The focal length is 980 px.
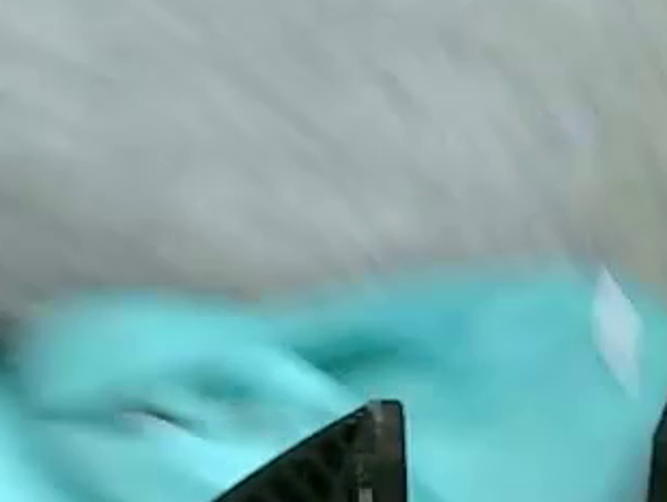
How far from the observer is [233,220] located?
0.726ft

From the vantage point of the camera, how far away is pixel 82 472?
21.4 cm

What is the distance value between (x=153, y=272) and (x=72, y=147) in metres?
0.032

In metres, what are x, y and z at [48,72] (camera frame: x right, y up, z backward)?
(-0.061, 0.038, -0.220)

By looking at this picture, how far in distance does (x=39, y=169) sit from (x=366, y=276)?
0.074 meters

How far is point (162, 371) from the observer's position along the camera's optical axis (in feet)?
0.700

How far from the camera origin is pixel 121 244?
219mm

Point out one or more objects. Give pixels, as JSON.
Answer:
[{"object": "small white label", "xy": [616, 330]}, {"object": "teal shirt", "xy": [489, 391]}]

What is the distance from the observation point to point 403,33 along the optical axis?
22.5 cm

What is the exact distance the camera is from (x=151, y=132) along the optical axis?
0.724 ft

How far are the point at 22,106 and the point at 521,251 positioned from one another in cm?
11.4

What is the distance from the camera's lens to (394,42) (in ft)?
0.739

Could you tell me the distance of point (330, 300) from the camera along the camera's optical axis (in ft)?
0.724

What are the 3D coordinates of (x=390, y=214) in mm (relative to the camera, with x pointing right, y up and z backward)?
(13, 8, -223)
